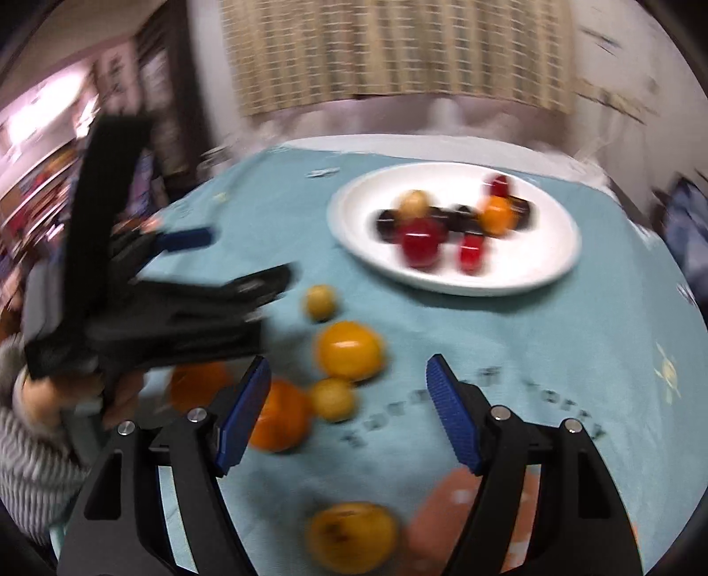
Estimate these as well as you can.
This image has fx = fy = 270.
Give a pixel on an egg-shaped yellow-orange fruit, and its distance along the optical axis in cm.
x=349, y=351, 15.1 cm
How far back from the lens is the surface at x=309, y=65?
Looks like 81.5 cm.
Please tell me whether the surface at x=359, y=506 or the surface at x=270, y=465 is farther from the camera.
I'd go with the surface at x=270, y=465.
